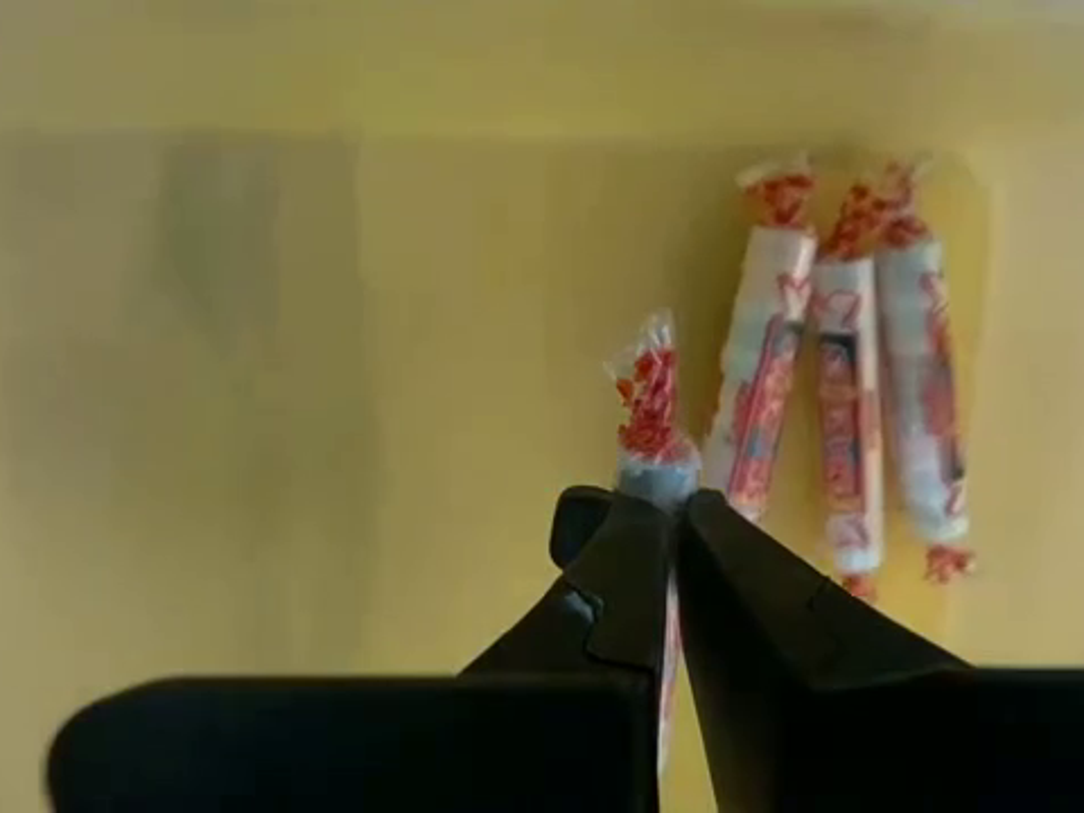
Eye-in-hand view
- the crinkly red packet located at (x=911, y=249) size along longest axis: 8.9cm.
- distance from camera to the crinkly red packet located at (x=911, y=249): 13.7cm.
